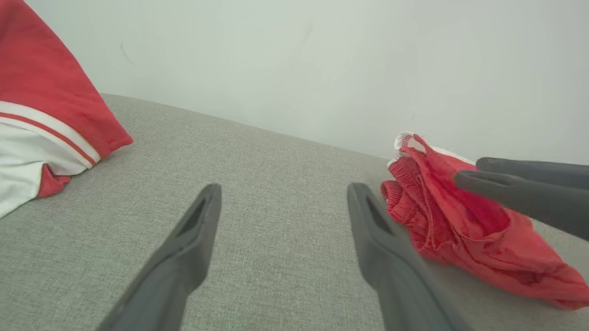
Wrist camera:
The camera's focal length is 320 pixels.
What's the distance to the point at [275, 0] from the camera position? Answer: Maybe 21.1 inches.
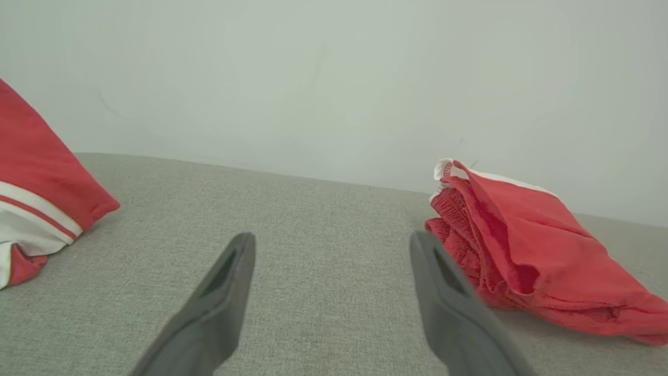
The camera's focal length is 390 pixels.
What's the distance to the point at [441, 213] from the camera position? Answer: Maybe 12.9 inches.
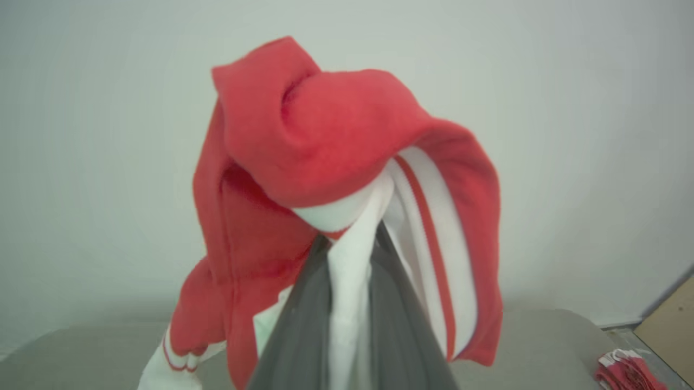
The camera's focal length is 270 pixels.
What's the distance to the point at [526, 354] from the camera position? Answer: Maybe 19.2 inches.
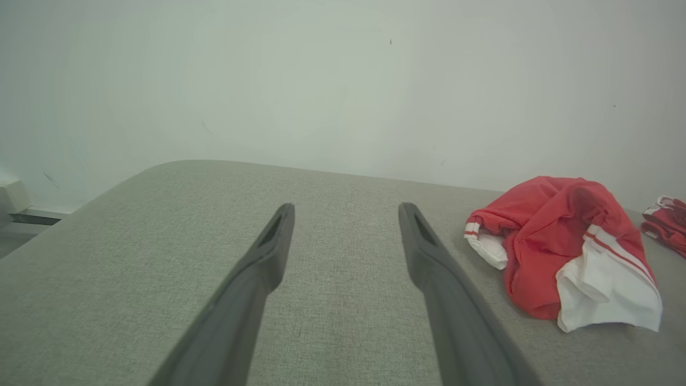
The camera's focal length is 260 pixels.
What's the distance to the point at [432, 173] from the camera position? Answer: Maybe 26.5 inches.
